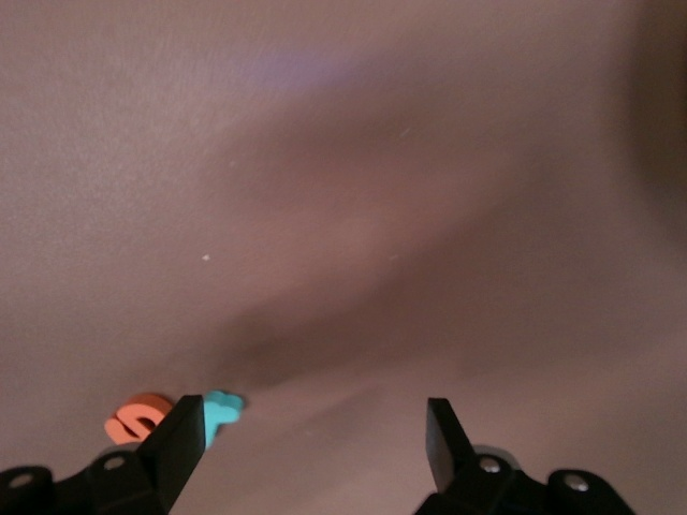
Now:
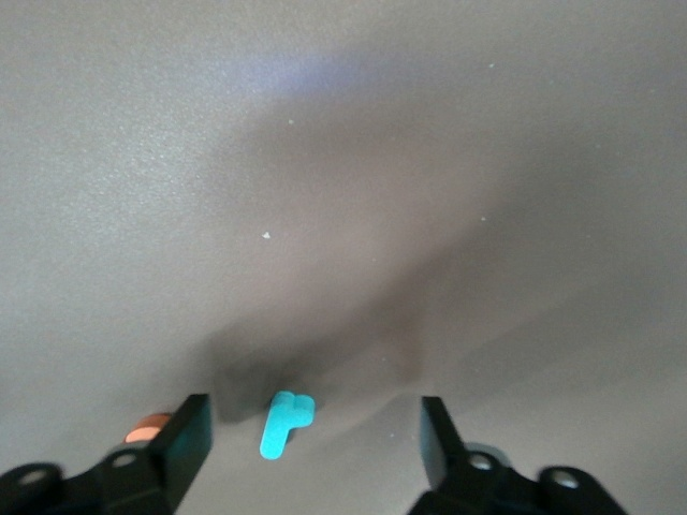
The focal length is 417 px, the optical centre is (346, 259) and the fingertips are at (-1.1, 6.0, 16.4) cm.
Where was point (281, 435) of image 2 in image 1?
[209, 428]
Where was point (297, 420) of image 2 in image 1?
[223, 417]
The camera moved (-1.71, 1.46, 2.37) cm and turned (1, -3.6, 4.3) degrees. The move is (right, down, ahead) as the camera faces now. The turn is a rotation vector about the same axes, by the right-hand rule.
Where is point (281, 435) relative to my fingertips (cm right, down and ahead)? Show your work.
In image 1: (209, 428)
Lens distortion: small
With the camera's turn undone = (209, 428) rotated by (-1, 3.6, -4.3) degrees = (250, 442)
Shift in x = 250 - 281 = -31 px
Pixels from centre = 250 - 346 = -96 px
Depth = (focal length * move right - pixels from centre * move ahead) / shift = (417 * (-1.71) - (-96) * 2.37) / (-31) = (-713.07 - (-227.52)) / (-31) = -485.55 / (-31) = 15.7 cm
Right of the camera = (x - centre x) * depth / focal length = (281 - 346) * 15.7 / 417 = -2.4 cm
Down from the camera = (y - centre y) * depth / focal length = (435 - 259) * 15.7 / 417 = 6.6 cm
From the fingertips = (right, down, depth) - fingertips = (-2.4, 6.6, 15.7) - (-1.1, 6.0, 16.4) = (-1.3, 0.6, -0.7) cm
Would closing now pinch that exact spot? yes
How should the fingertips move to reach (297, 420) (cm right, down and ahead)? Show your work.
In image 1: (223, 417)
Lens distortion: small
With the camera's turn undone = (223, 417) rotated by (-1, 3.6, -4.3) degrees = (262, 431)
Shift in x = 262 - 297 = -35 px
Pixels from centre = 262 - 346 = -84 px
Depth = (focal length * move right - pixels from centre * move ahead) / shift = (417 * (-1.71) - (-84) * 2.37) / (-35) = (-713.07 - (-199.08)) / (-35) = -513.99 / (-35) = 14.7 cm
Right of the camera = (x - centre x) * depth / focal length = (297 - 346) * 14.7 / 417 = -1.7 cm
Down from the camera = (y - centre y) * depth / focal length = (420 - 259) * 14.7 / 417 = 5.7 cm
From the fingertips = (right, down, depth) - fingertips = (-1.7, 5.7, 14.7) - (-1.1, 6.0, 16.4) = (-0.6, -0.3, -1.7) cm
Would closing now pinch that exact spot? yes
